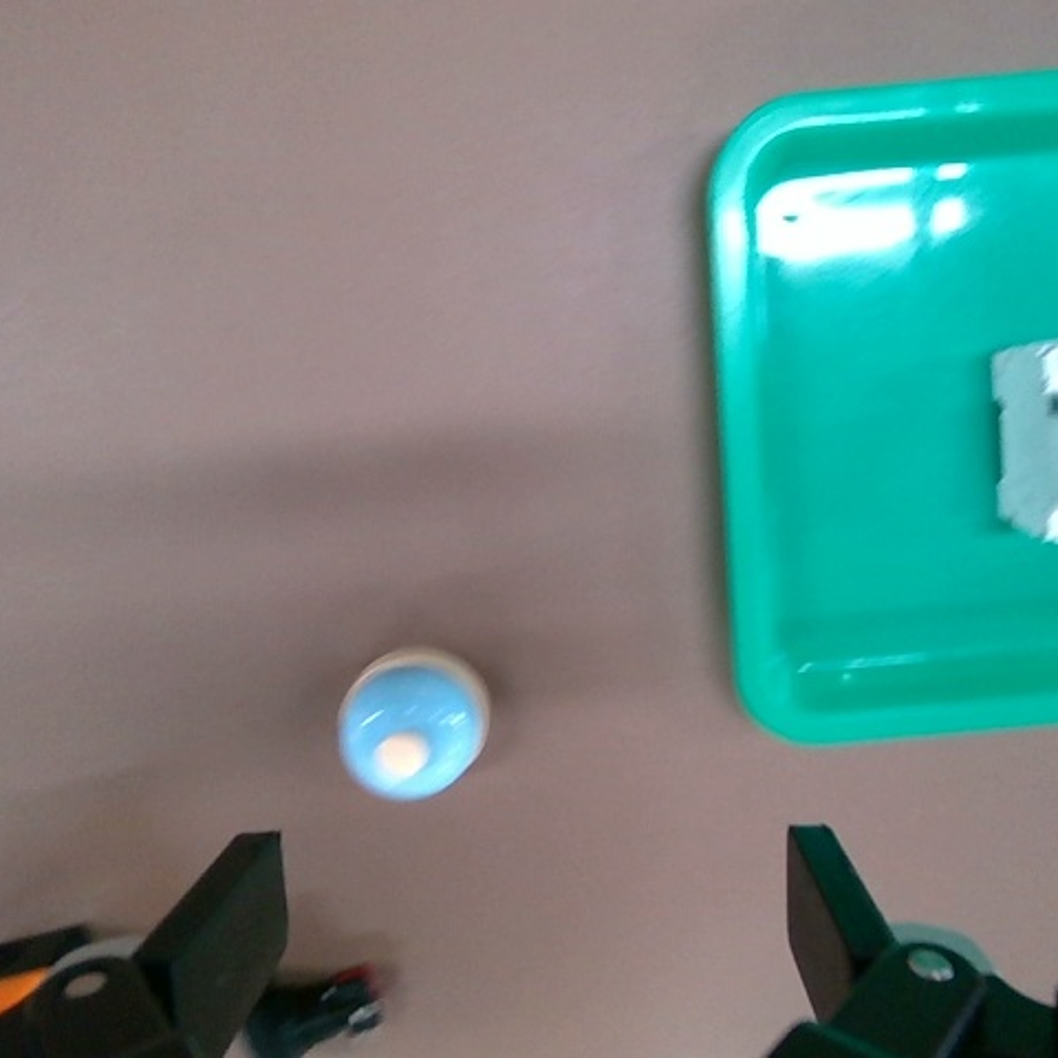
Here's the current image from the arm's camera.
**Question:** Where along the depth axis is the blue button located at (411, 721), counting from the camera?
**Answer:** Around 35.8 cm.

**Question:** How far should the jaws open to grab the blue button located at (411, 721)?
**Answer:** Just about 6.4 cm.

